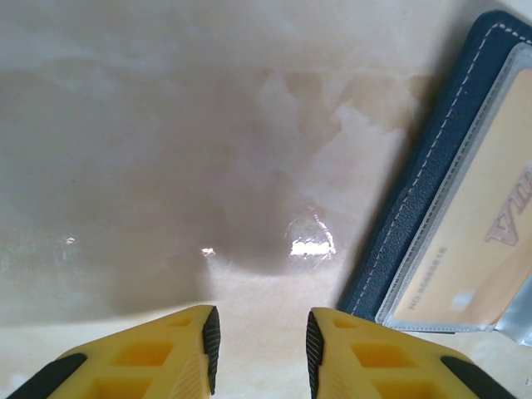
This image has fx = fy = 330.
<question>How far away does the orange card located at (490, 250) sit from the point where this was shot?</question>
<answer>4.4 inches</answer>
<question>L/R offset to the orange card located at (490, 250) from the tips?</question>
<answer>right 3.1 inches</answer>
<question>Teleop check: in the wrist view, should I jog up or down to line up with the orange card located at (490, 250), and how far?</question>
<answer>up 0.3 inches</answer>
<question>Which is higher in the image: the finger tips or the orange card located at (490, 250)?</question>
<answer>the orange card located at (490, 250)</answer>
